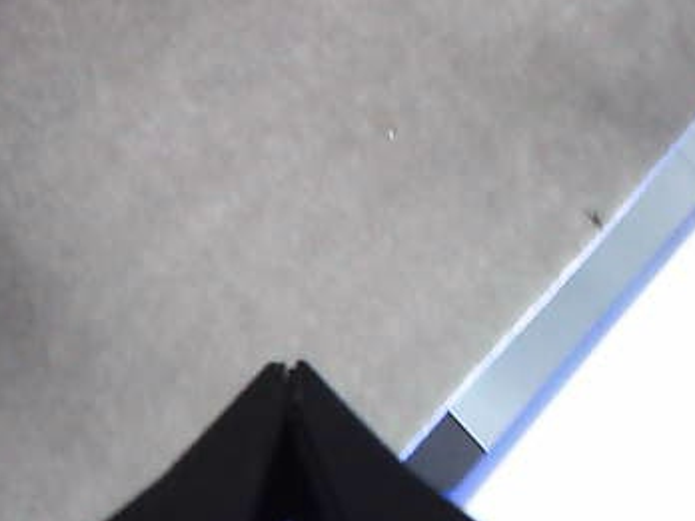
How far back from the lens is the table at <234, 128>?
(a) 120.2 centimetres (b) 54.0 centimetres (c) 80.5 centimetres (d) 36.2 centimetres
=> (d) 36.2 centimetres
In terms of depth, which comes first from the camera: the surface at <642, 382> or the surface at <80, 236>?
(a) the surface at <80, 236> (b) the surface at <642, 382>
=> (a) the surface at <80, 236>
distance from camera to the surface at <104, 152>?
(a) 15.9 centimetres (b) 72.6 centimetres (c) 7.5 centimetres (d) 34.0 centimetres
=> (d) 34.0 centimetres
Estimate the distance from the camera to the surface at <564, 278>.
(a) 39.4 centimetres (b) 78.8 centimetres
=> (a) 39.4 centimetres
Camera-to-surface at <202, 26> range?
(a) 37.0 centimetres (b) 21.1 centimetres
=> (a) 37.0 centimetres
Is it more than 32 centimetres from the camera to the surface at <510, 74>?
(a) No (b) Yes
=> (b) Yes
